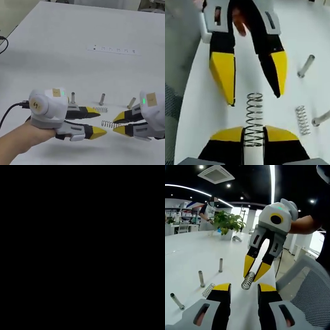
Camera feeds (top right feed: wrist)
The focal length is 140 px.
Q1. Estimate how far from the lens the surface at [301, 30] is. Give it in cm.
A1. 37.2 cm

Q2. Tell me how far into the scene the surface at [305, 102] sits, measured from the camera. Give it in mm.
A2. 246 mm

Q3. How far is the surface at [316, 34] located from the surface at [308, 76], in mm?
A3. 185 mm

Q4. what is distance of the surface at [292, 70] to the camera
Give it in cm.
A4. 28.3 cm

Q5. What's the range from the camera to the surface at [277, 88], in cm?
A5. 14.6 cm

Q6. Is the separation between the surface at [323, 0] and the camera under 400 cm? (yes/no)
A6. yes

